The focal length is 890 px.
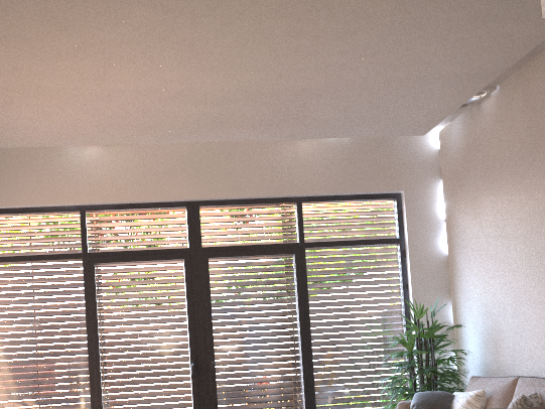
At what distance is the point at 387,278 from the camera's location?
9723mm

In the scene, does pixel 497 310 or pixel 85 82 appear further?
pixel 497 310

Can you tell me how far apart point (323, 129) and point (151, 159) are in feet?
5.98

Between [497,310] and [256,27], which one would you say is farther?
[497,310]

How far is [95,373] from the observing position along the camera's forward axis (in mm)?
8955

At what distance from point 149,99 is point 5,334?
309cm

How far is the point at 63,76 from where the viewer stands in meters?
6.88

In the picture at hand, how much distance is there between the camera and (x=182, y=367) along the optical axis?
9.19 meters

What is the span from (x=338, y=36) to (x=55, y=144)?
3.51 meters

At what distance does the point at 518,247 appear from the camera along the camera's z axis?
26.3 feet

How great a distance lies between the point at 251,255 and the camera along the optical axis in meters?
9.44

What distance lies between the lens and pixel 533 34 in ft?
22.2

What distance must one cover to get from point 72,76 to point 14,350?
3.38 m

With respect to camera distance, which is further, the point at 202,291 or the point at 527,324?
the point at 202,291

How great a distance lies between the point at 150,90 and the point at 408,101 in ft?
7.77

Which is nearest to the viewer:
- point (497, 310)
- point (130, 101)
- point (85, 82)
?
point (85, 82)

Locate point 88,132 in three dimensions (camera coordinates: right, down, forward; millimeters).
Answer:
(-1726, -665, 8472)

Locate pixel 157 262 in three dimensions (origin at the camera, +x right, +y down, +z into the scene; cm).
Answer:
(-121, 61, 935)

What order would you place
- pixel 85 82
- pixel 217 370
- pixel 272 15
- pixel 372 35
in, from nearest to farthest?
pixel 272 15 < pixel 372 35 < pixel 85 82 < pixel 217 370

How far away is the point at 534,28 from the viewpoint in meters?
6.64

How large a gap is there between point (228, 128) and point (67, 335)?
2.69 meters

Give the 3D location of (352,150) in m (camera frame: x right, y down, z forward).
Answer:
(0.85, -0.57, 9.74)

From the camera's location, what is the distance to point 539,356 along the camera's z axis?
7603mm
